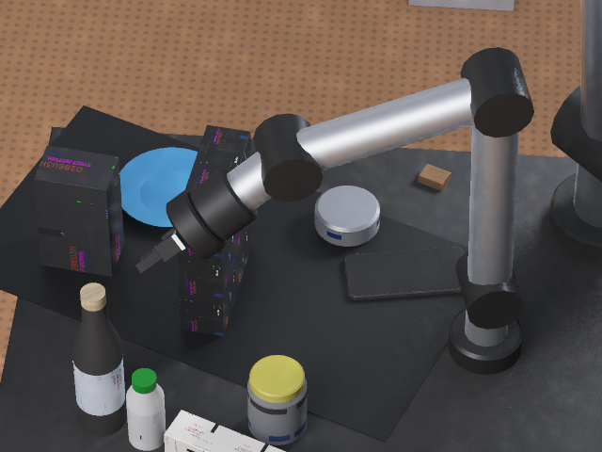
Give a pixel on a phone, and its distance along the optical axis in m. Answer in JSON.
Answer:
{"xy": [403, 273], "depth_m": 3.636}

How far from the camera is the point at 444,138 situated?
4.95 metres

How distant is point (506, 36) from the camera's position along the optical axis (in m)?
5.13

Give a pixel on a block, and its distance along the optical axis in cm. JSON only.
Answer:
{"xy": [434, 177], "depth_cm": 374.9}

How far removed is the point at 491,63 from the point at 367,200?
0.52 metres

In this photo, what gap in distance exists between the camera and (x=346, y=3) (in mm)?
5190

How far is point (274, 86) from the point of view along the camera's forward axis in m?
5.04

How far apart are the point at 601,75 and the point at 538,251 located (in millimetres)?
320

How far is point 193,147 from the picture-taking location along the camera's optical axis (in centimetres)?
380.4

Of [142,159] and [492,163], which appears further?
[142,159]

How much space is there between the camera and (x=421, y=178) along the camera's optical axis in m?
3.75

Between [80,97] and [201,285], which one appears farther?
[80,97]

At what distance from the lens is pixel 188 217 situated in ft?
10.79

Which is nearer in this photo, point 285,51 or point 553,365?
point 553,365

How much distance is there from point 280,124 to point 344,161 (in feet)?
0.29

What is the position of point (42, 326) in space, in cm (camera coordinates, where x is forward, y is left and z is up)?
(358.5, 32.8, -12.7)

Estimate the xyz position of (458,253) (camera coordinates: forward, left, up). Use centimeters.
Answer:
(366.0, -20.5, -3.6)

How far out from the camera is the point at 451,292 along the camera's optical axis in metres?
3.62

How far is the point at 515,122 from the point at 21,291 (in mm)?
756
